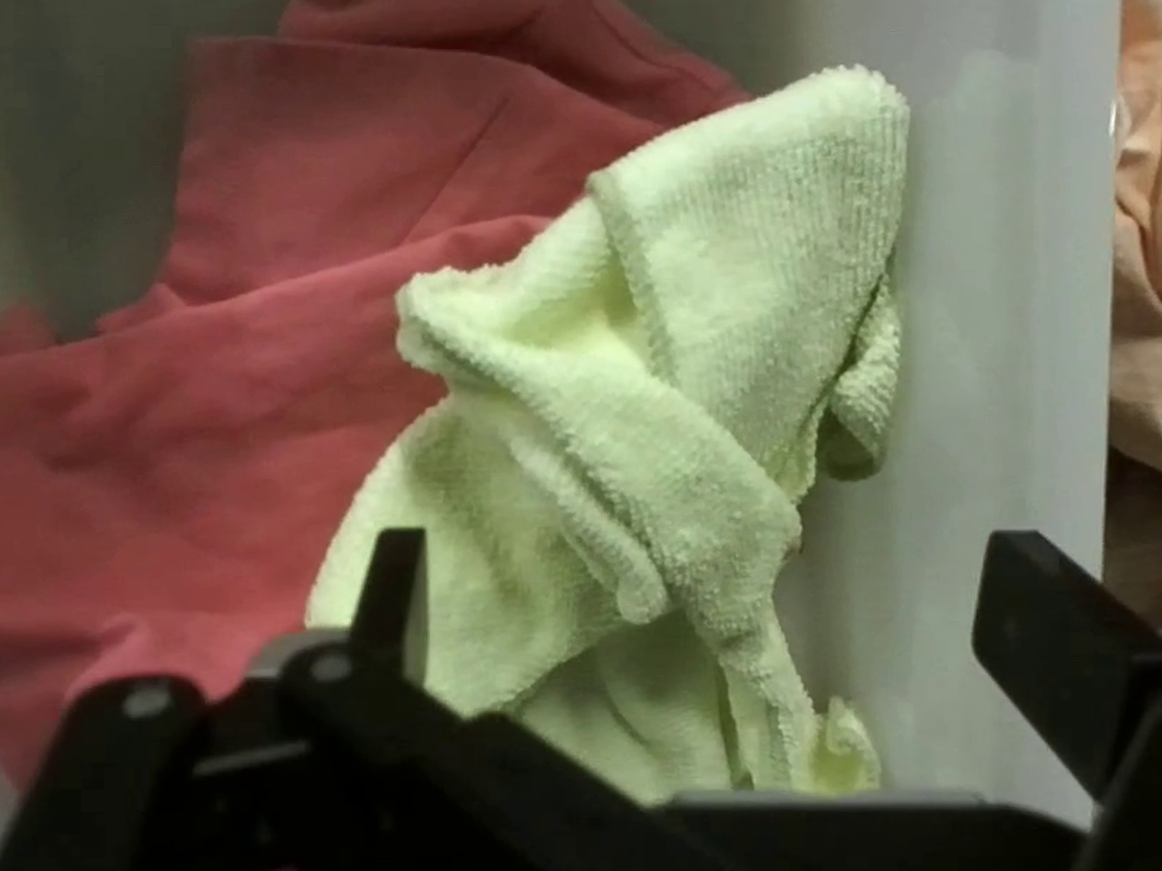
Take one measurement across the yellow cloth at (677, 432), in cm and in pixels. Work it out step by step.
True size ≈ 11.3 cm
Edges: (415, 420), (886, 442)
Size in the image = √((886 − 415)² + (442 − 420)²) = 472 px
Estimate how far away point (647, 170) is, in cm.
21.0
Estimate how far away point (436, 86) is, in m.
0.250
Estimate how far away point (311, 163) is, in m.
0.253
